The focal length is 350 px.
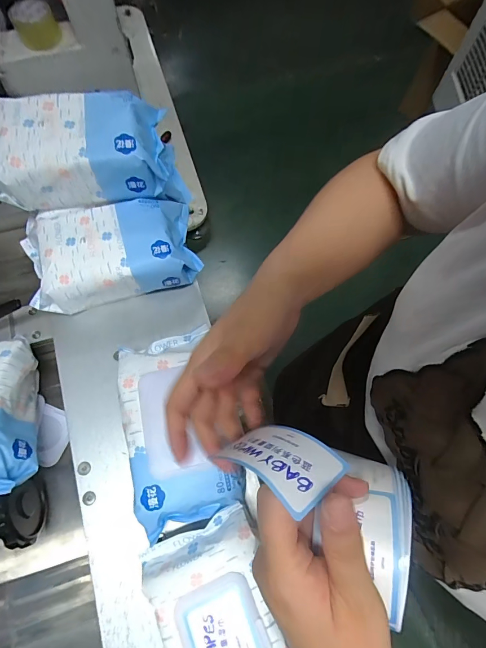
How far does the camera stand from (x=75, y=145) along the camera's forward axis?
1.145 ft

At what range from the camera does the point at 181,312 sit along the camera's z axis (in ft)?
1.414

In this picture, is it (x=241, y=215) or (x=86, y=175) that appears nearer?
(x=86, y=175)

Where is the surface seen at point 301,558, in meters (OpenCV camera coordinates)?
(0.030, 0.119, 0.167)

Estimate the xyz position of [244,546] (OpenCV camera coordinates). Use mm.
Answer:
(1, 188, 281)

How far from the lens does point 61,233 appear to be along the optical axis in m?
0.384

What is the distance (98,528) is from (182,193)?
0.394 metres

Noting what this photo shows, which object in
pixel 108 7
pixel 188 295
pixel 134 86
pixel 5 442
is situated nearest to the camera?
pixel 5 442

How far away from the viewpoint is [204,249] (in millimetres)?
1600

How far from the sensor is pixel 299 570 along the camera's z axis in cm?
16.3

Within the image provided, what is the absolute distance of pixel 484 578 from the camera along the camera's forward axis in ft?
0.587

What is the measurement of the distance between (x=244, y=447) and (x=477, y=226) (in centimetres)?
21.5

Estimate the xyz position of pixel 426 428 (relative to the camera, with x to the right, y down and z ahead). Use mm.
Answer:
(118, 67, 215)

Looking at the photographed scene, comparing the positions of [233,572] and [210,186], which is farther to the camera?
[210,186]

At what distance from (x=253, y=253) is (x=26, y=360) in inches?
52.79

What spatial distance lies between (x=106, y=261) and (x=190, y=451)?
23.2 cm

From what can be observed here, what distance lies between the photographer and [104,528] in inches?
13.34

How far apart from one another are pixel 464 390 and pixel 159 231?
0.327 metres

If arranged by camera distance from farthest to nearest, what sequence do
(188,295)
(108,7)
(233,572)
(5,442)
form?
(108,7) → (188,295) → (5,442) → (233,572)

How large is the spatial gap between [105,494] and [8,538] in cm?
8.7

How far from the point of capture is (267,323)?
22.6 centimetres

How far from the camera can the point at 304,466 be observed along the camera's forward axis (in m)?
0.186

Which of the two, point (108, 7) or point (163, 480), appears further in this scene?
point (108, 7)
